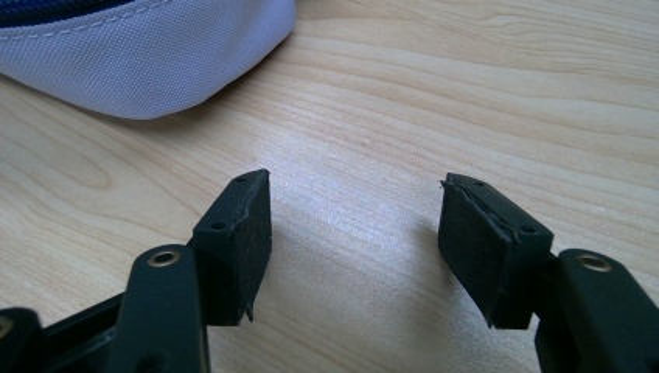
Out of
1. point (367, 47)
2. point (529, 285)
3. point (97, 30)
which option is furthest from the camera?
point (367, 47)

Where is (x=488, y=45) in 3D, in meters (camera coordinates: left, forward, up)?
(-0.073, 0.154, 0.064)

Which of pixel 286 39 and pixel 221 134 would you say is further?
pixel 286 39

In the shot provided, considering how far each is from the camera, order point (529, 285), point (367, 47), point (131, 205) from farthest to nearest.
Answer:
point (367, 47) → point (131, 205) → point (529, 285)

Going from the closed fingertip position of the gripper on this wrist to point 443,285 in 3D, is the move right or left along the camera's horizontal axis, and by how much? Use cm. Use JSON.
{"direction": "right", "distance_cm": 2.5}

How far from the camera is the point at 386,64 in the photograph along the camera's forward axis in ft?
0.48

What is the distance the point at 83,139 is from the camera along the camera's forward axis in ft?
0.41

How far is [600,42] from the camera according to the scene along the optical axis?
0.513 feet

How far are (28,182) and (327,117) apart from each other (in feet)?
0.35

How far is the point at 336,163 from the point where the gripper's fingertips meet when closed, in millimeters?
18

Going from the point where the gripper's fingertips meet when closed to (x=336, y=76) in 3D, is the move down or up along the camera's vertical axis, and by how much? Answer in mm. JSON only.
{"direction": "up", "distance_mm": 53}

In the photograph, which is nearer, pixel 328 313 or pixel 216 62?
pixel 328 313

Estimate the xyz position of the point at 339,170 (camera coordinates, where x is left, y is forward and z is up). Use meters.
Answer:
(-0.004, 0.120, 0.006)

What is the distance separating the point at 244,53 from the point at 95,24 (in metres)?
0.05

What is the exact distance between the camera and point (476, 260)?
7.4 centimetres

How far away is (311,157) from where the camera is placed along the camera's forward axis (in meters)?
0.12

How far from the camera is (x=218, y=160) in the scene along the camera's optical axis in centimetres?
12.1

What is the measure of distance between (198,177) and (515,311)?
0.10 meters

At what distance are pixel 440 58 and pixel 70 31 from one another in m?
0.13

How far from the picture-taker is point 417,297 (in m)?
0.10

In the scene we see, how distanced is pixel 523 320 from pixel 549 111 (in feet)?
0.33

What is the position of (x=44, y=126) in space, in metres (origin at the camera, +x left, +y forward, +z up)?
(0.107, 0.127, 0.022)

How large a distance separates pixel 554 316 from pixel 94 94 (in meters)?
0.13

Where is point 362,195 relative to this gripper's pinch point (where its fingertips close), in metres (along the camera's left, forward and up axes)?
(-0.003, 0.003, 0.004)

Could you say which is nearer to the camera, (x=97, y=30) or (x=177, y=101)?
(x=97, y=30)

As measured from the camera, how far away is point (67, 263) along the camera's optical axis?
0.10 m

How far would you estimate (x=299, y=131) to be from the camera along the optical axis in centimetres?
12.8
